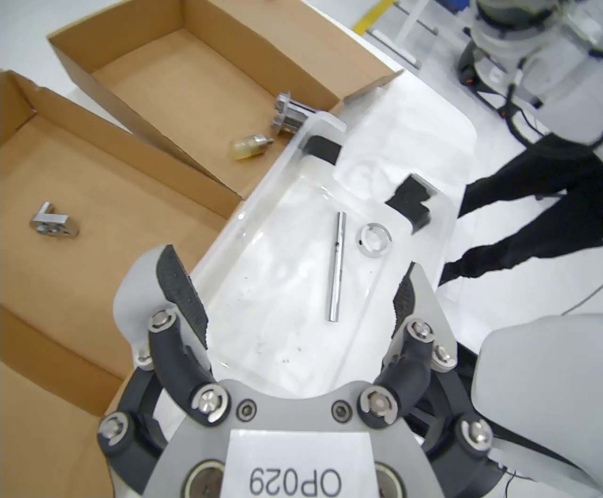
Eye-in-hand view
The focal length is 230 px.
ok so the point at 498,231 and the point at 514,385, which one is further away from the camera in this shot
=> The point at 498,231 sits farther back.
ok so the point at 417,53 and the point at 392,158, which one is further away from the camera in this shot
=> The point at 417,53 sits farther back.
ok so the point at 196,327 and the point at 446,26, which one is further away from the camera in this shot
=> The point at 446,26 sits farther back.
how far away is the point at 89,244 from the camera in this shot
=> 9.2 in, roughly.
